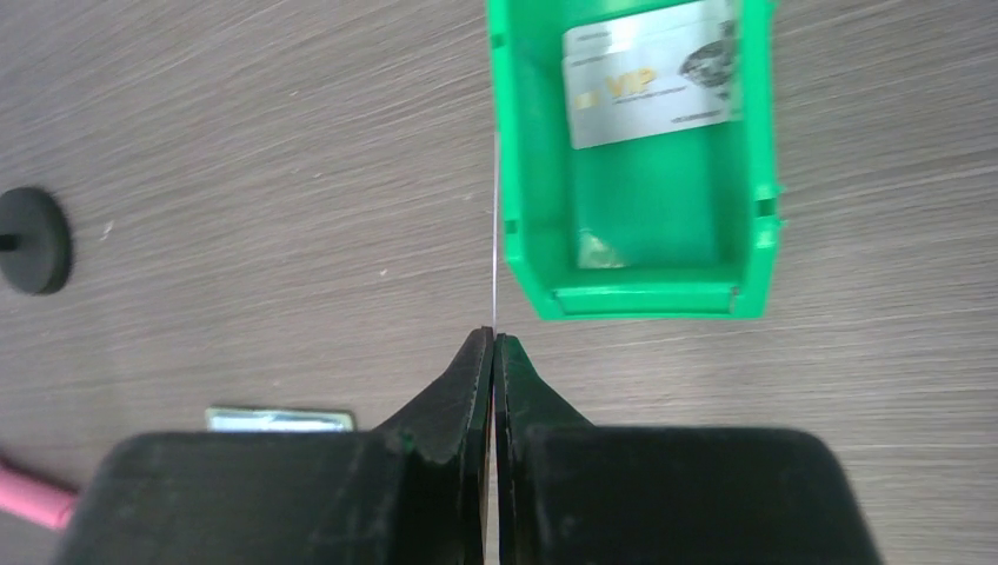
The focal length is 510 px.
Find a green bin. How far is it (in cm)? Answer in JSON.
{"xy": [659, 200], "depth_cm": 29.8}
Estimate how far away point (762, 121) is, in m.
0.21
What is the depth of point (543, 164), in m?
0.28
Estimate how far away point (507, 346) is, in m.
0.13
